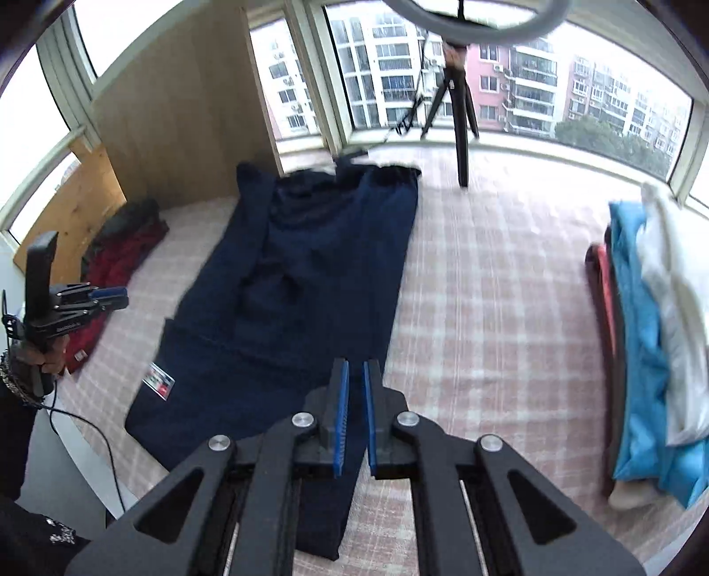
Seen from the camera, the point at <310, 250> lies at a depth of 0.333 m.
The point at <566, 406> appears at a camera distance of 0.187 m.
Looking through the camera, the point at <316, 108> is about 0.415 m away.
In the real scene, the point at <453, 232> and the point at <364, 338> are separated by 0.180 m, point to point.
